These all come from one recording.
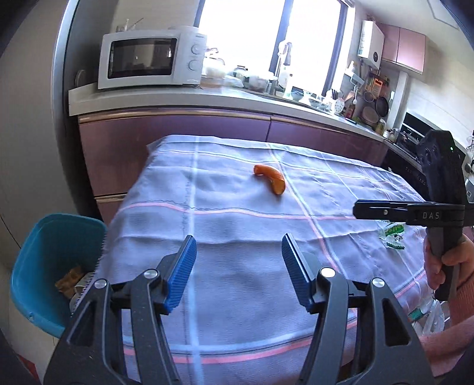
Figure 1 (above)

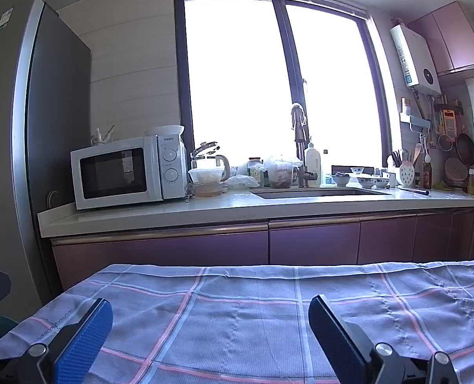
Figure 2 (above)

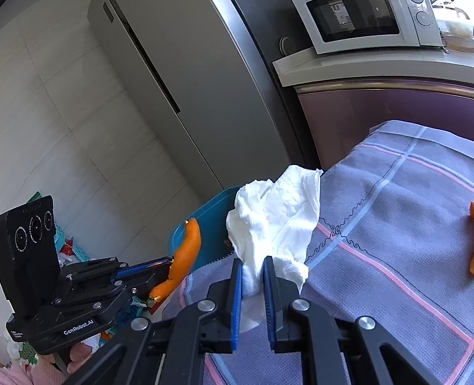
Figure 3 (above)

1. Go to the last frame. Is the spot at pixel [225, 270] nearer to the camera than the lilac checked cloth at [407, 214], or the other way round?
lilac checked cloth at [407, 214]
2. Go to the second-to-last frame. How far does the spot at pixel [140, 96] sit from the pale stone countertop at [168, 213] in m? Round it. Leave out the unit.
0.84
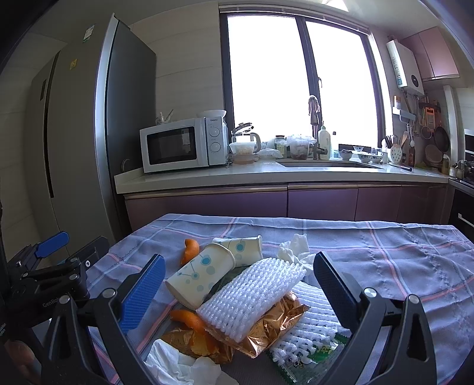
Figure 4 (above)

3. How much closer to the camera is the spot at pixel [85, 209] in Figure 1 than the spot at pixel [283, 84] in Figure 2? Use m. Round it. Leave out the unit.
0.89
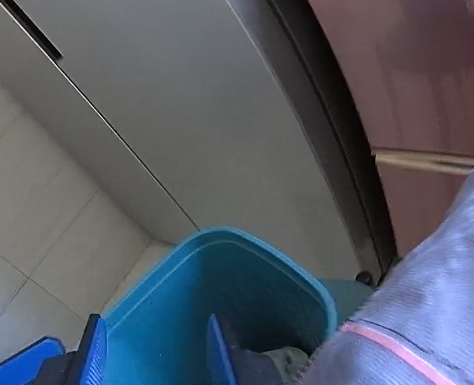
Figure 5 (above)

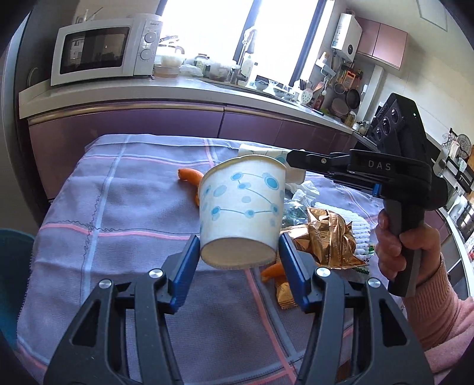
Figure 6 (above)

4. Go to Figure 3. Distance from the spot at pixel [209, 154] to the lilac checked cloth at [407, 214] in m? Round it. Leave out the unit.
0.95
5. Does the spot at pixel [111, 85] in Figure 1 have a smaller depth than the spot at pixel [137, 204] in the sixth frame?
No.
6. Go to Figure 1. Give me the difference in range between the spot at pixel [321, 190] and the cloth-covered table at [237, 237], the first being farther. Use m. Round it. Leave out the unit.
0.14
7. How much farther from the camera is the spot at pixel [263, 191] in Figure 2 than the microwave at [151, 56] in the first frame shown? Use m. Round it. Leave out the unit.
0.66
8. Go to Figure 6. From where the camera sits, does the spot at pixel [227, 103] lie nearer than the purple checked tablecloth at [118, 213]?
No.
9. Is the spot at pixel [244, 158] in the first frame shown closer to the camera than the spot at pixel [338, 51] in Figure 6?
Yes.
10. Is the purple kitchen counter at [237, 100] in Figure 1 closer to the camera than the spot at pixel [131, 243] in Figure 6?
No.
